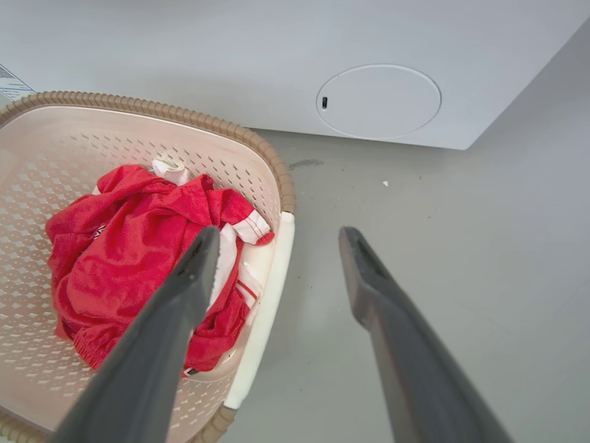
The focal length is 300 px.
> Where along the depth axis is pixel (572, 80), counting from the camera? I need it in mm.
406 millimetres
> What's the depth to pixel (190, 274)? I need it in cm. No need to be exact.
9 centimetres
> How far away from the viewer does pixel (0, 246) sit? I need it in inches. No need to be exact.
11 inches
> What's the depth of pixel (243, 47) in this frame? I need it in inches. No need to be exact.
10 inches
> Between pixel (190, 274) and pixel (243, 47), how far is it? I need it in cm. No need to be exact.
24 centimetres
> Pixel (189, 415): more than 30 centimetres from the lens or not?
no
